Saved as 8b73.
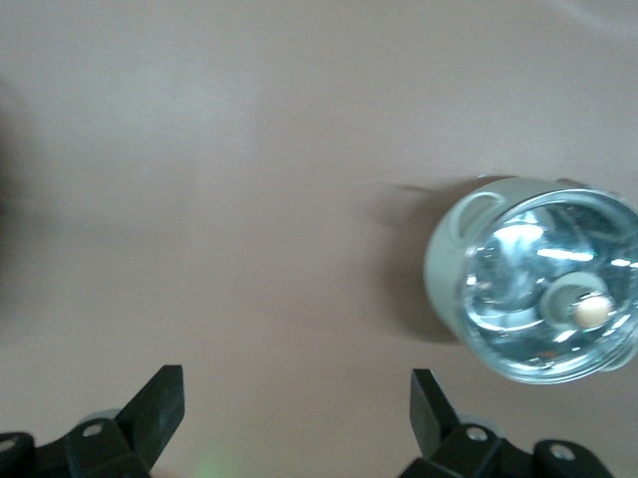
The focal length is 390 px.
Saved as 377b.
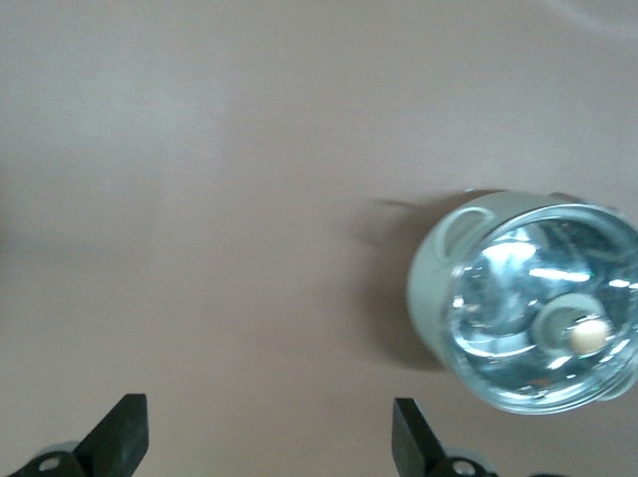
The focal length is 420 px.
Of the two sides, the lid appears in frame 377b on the right.
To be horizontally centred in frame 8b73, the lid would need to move left.
